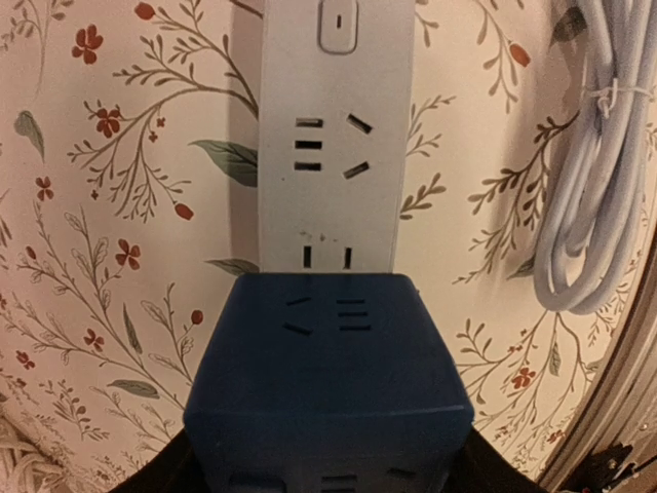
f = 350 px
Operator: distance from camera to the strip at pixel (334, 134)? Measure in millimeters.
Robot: 96mm
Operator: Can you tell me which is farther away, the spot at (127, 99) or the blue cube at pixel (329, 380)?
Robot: the spot at (127, 99)
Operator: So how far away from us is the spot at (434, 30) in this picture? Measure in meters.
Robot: 0.109m
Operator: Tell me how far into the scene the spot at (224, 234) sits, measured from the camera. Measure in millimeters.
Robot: 136mm
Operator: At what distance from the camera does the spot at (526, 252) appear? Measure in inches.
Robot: 5.5in
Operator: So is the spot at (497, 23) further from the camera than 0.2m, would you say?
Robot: no
